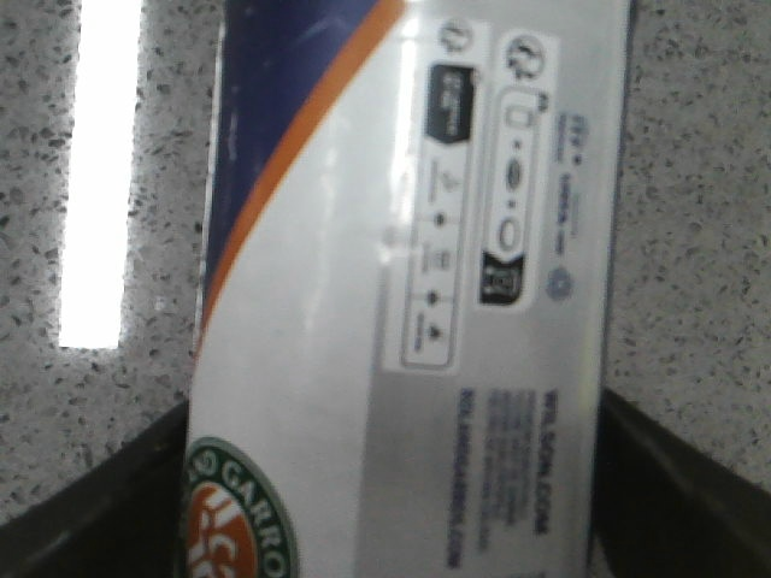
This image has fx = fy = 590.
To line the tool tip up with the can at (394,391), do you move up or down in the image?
up

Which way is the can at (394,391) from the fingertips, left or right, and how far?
0.1 centimetres left

